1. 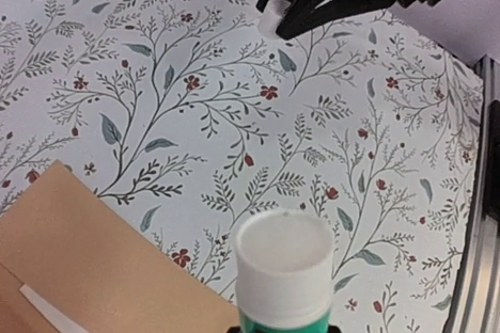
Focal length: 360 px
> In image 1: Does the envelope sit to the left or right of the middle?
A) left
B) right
A)
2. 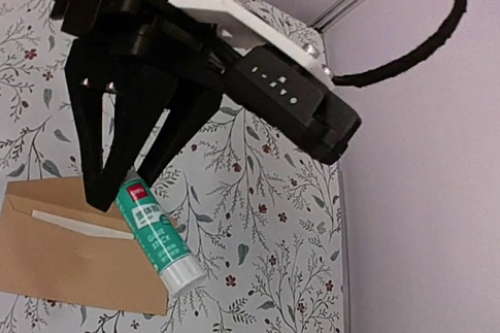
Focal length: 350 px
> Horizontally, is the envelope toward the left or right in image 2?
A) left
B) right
A)
